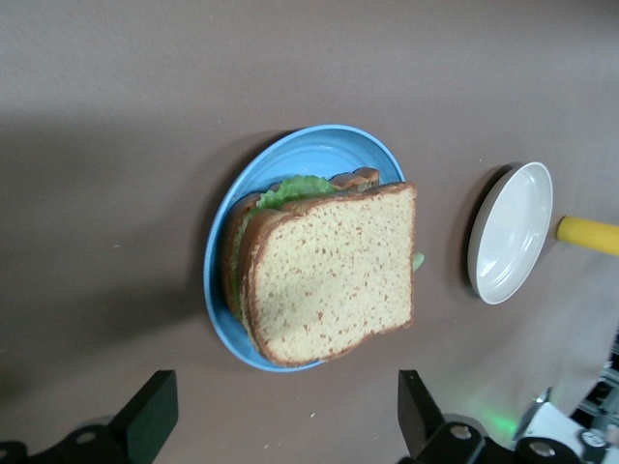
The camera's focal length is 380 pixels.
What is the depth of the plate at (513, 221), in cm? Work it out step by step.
True span ~ 19.5 cm
Opposite edges: (483, 300), (535, 163)
Apparent span = sqrt((535 - 483)**2 + (300 - 163)**2) = 147 px
Depth = focal length * true span / apparent span = 380 * 19.5 / 147 = 50.4 cm
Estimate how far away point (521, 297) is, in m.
0.653
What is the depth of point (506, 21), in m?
0.401
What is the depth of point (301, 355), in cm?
24.4
